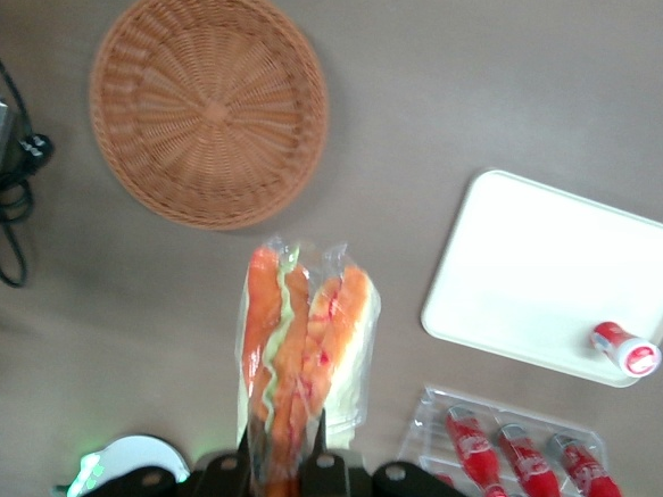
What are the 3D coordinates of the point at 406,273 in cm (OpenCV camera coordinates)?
(11.3, 3.8, 65.6)

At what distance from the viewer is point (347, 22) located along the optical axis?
57.7 centimetres

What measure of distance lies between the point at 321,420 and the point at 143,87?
57.4cm

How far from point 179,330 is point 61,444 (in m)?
0.291

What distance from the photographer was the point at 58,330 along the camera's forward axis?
684 mm

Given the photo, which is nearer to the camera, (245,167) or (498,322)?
(245,167)

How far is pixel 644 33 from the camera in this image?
57.6 centimetres

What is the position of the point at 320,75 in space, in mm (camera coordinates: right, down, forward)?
(-13, -211, 542)

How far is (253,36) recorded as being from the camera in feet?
1.856

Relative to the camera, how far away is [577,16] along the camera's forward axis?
572 millimetres

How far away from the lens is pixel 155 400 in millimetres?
711

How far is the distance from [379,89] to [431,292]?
30.1 cm

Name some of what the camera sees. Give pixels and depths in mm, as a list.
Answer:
- wedge [305,361]: 145 mm

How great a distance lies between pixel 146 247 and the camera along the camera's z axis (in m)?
0.651

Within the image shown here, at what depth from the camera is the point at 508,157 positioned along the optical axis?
2.018 feet

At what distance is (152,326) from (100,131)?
291 millimetres

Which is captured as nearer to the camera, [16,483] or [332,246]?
[332,246]
